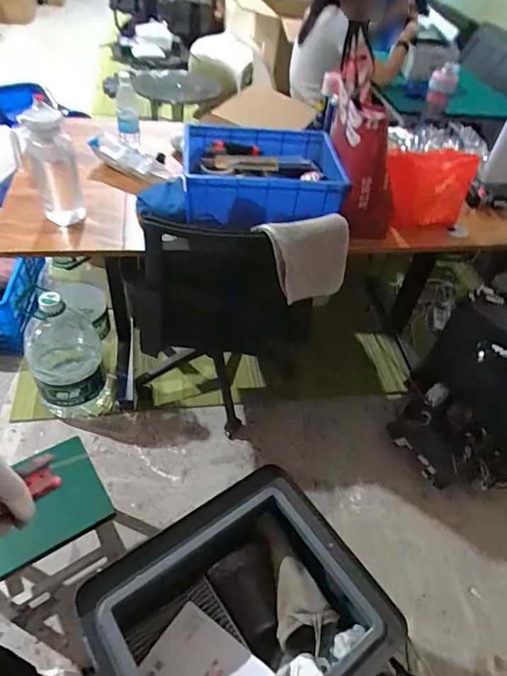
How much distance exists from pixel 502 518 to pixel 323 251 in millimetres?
1106

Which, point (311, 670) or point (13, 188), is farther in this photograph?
point (13, 188)

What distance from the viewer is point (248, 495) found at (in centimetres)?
80.4

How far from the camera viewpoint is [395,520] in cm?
141.0

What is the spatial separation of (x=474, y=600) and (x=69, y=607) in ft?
3.55

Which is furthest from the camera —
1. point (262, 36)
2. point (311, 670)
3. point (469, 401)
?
point (262, 36)

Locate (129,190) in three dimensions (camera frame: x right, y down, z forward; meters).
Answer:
(-0.338, -0.404, 1.242)

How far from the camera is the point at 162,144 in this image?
53.30 inches

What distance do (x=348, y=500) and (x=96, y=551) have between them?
2.480 ft

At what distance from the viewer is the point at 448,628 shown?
1.20 metres

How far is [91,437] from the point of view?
150.1 centimetres

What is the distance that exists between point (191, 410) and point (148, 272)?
61.3 cm

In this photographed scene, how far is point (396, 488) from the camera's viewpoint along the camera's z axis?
1.51m

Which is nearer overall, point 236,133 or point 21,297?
point 236,133

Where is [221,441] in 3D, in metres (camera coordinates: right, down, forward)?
(-0.109, 0.349, 1.528)

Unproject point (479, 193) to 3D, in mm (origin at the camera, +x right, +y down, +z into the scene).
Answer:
(684, -437, 1376)

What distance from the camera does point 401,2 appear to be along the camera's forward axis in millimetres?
1268

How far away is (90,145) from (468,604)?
1.63 meters

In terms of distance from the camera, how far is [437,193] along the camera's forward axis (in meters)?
1.15

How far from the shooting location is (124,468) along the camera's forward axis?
1.45 m

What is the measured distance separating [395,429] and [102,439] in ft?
3.24

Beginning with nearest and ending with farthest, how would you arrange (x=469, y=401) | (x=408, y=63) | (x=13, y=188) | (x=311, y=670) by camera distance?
(x=311, y=670)
(x=13, y=188)
(x=469, y=401)
(x=408, y=63)

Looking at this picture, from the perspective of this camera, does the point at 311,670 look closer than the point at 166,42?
Yes
